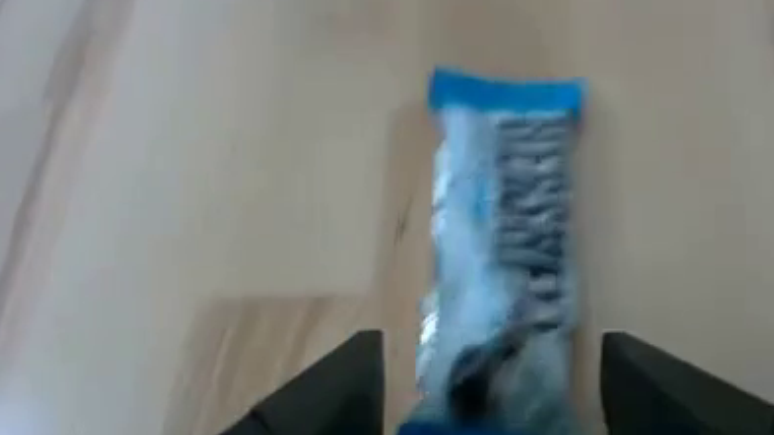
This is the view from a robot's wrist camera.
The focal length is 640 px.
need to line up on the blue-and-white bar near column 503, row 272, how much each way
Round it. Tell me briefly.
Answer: The offset is 0 cm to the right and 1 cm up.
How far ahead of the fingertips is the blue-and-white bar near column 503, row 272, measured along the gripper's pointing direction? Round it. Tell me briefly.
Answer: 1 cm from the fingertips.
